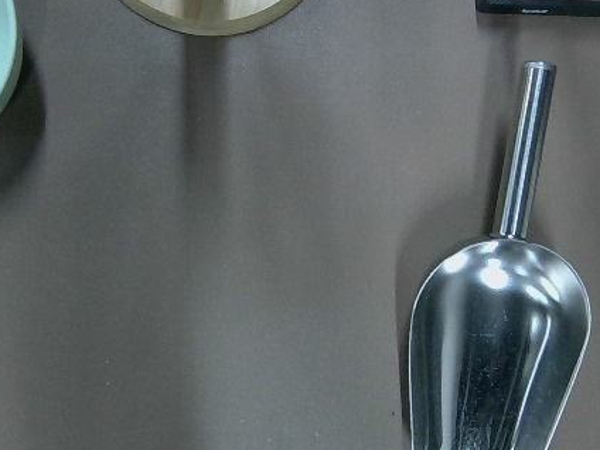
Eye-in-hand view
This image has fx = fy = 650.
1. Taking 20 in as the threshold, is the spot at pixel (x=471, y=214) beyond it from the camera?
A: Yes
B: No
B
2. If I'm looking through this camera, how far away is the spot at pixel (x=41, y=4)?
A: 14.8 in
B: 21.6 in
A
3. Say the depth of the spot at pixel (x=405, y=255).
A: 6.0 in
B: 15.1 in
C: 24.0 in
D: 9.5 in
B
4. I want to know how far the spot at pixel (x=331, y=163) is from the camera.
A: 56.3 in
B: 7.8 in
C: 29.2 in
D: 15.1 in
D
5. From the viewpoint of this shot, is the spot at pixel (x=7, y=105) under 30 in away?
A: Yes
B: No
A
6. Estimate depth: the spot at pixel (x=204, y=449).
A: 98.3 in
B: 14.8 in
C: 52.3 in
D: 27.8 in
B
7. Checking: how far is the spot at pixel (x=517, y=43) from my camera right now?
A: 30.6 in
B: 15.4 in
B
